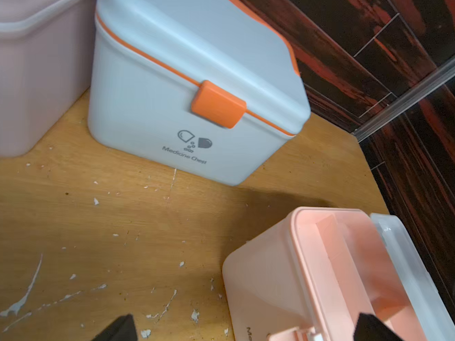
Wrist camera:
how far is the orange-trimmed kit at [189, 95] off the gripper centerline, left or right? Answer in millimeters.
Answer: Left 48 mm
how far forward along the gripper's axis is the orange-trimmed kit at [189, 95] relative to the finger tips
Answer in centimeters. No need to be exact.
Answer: Roughly 17 cm
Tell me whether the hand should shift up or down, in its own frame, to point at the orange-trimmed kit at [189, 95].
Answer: Up
